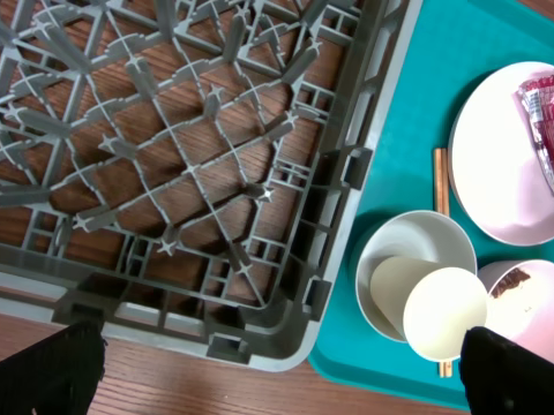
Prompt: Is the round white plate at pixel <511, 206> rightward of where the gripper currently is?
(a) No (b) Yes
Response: b

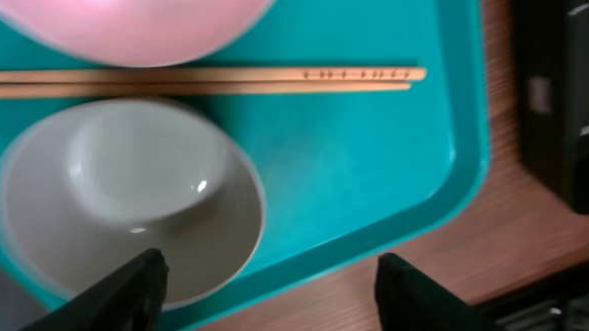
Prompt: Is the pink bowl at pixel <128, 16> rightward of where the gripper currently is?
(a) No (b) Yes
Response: a

